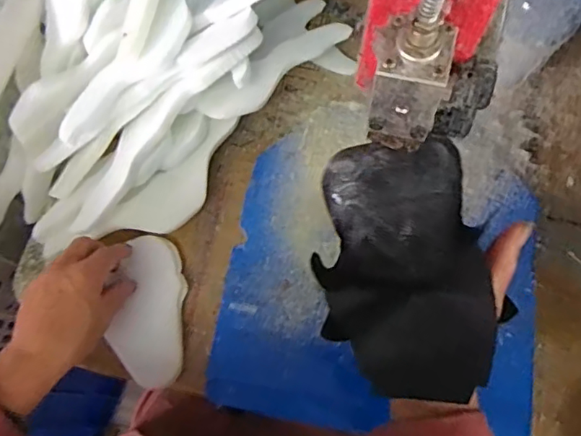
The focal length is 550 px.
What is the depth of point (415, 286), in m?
0.356
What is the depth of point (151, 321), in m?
0.534
